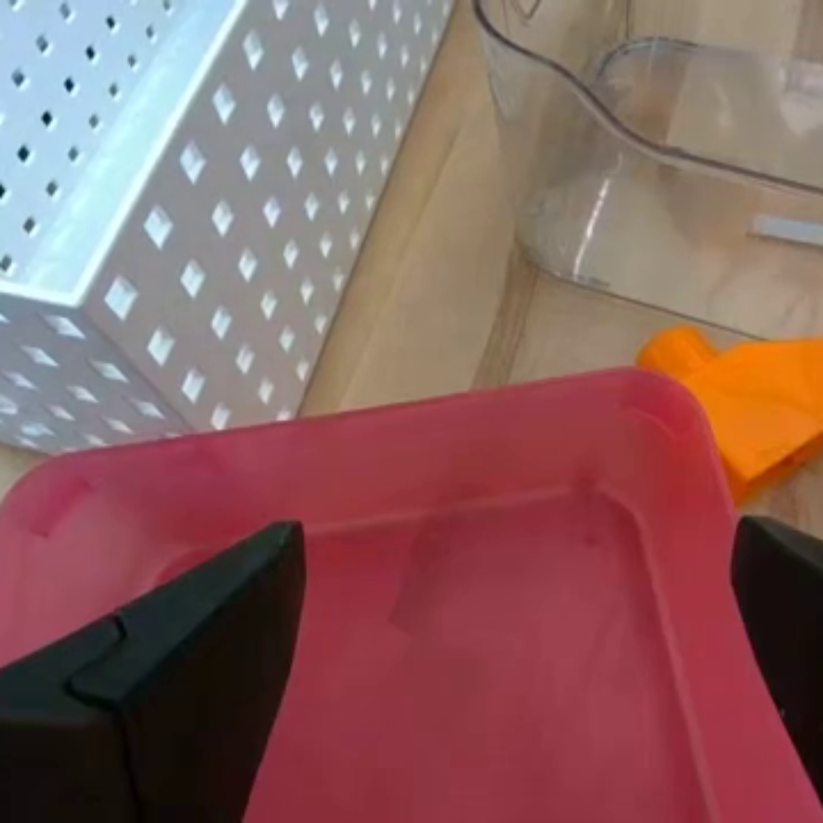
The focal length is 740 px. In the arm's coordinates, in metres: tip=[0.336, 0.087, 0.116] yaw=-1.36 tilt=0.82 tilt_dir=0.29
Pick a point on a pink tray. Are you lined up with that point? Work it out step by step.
Pink tray: pixel (524, 686)
Where the gripper would land, going straight down: (528, 673)
Error right in the picture ≈ -0.001 m
Error up in the picture ≈ -0.004 m
Picture right, in the arm's axes = (cos(yaw), sin(yaw)) = (cos(-1.36), sin(-1.36)) = (0.209, -0.978)
Picture up, in the arm's axes = (-sin(yaw), cos(yaw)) = (0.978, 0.209)
Move = error right × picture right + error up × picture up = -0.001 × (0.209, -0.978) + (-0.004) × (0.978, 0.209) = (-0.004, 0.000) m
Target = tip + move = (0.336, 0.087) + (-0.004, 0.000) = (0.332, 0.087) m
Length of the move = √((-0.004)² + 0.000²) = 0.004 m
Lined up (within 0.02 m)? 0.004 < 0.02, so yes
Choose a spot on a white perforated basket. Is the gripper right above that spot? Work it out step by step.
White perforated basket: pixel (51, 186)
Where the gripper would land, going straight down: (528, 673)
Error right in the picture ≈ -0.194 m
Error up in the picture ≈ 0.198 m
Picture right, in the arm's axes = (cos(yaw), sin(yaw)) = (cos(-1.36), sin(-1.36)) = (0.209, -0.978)
Picture up, in the arm's axes = (-sin(yaw), cos(yaw)) = (0.978, 0.209)
Move = error right × picture right + error up × picture up = -0.194 × (0.209, -0.978) + 0.198 × (0.978, 0.209) = (0.153, 0.231) m
Target = tip + move = (0.336, 0.087) + (0.153, 0.231) = (0.489, 0.318) m
Length of the move = √(0.153² + 0.231²) = 0.277 m
Lined up (within 0.02 m)? 0.277 ≥ 0.02, so no
